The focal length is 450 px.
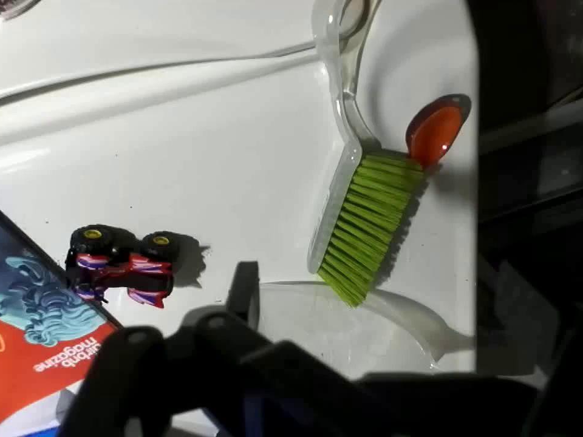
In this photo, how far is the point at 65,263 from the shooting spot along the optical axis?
1.122 ft

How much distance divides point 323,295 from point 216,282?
4.15 inches

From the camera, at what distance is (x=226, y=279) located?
16.22 inches

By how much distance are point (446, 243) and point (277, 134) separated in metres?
0.20

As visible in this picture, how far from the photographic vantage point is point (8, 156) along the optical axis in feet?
1.08

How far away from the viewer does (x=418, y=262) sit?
0.44m

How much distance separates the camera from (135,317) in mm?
417

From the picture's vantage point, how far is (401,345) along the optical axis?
1.595 feet

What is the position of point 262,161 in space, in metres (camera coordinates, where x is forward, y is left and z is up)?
(0.358, 0.023, 0.046)

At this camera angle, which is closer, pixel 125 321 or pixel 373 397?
pixel 373 397

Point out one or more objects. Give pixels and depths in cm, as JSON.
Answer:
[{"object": "orange scoop", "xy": [436, 133], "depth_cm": 36.9}, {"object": "green-bristled brush", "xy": [370, 224], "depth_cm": 35.9}]

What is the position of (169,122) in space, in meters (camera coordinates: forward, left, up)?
(0.331, 0.090, 0.071)

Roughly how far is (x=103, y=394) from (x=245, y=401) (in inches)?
1.15

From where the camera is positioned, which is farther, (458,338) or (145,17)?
(458,338)

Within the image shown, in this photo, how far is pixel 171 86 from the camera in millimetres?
325

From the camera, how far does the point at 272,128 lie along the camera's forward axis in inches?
13.62

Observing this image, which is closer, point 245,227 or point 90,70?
point 90,70

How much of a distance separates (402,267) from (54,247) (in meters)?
0.31
